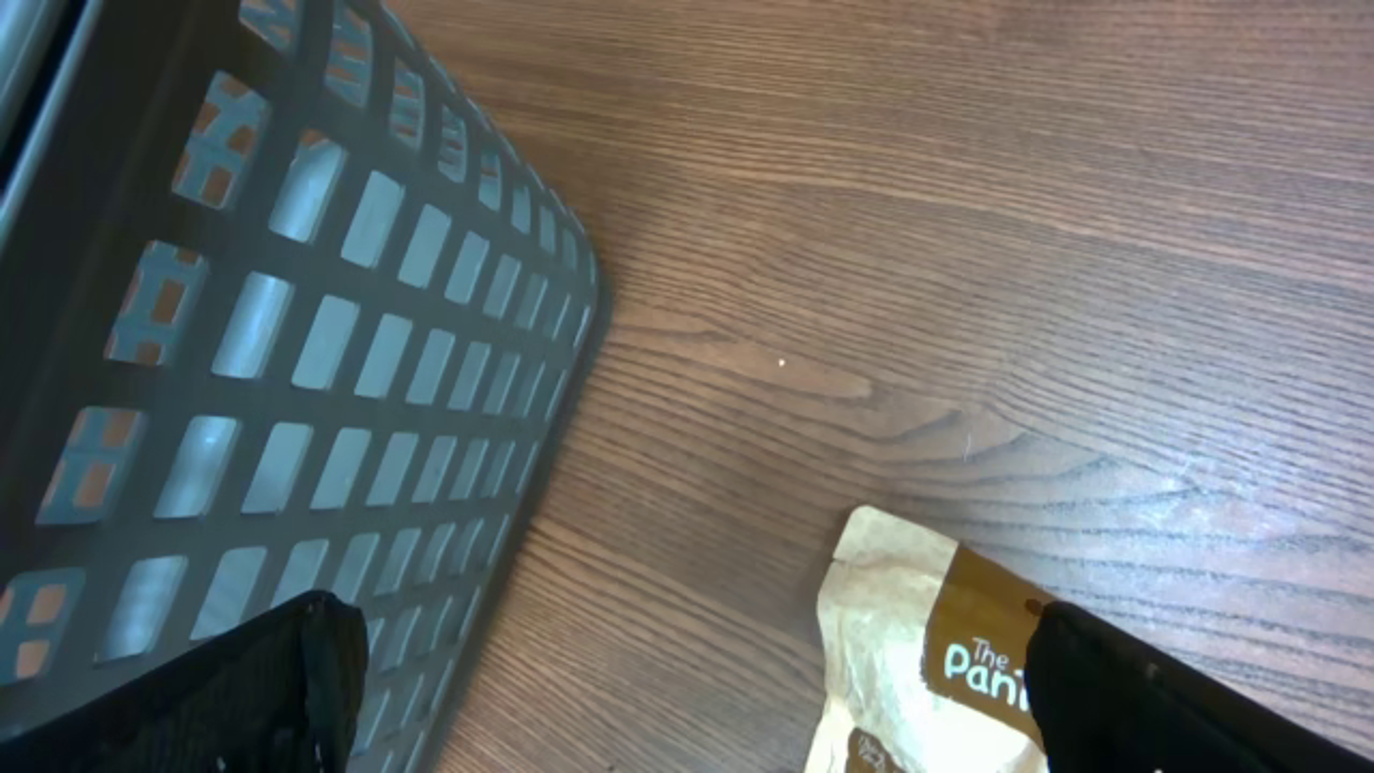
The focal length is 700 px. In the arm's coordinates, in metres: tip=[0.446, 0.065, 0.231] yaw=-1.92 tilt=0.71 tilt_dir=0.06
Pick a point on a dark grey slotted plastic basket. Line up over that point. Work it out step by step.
Dark grey slotted plastic basket: at (308, 297)
Going straight down, the gripper lands at: (846, 556)
Error right in the image ≈ -0.112 m
Error up in the image ≈ 0.069 m
Image right, in the arm's axes = (cos(yaw), sin(yaw)) = (cos(-1.92), sin(-1.92)) = (-0.342, -0.940)
Image up, in the arm's axes = (-sin(yaw), cos(yaw)) = (0.940, -0.342)
Move = error right × image right + error up × image up = -0.112 × (-0.342, -0.940) + 0.069 × (0.940, -0.342) = (0.103, 0.082) m
New position = tip + move = (0.446, 0.065) + (0.103, 0.082) = (0.549, 0.147) m
Distance to move = √(0.103² + 0.082²) = 0.132 m
Already lined up (within 0.02 m)? 0.132 ≥ 0.02, so no
